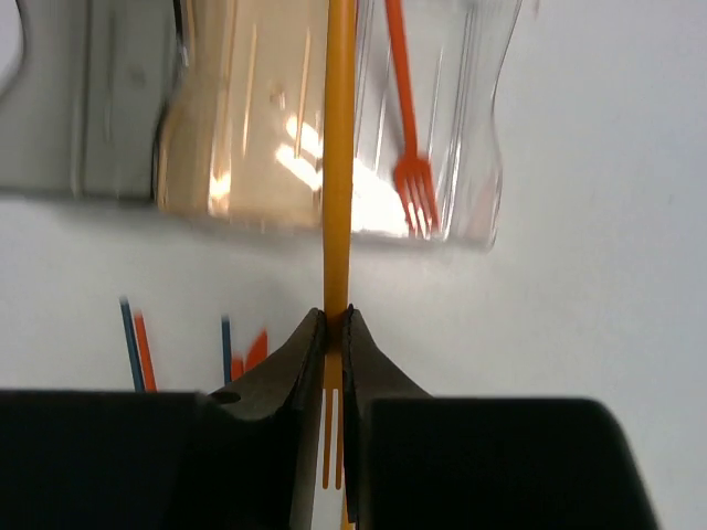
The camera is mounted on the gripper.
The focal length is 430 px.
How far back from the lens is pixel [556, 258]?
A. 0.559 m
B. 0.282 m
B
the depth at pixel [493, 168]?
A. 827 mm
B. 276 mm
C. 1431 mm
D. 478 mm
B
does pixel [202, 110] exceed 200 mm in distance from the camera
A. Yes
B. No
A
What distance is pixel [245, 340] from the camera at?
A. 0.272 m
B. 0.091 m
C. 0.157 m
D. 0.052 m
A
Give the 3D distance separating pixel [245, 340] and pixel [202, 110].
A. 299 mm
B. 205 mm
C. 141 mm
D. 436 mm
C
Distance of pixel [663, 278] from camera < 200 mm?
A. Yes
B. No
B
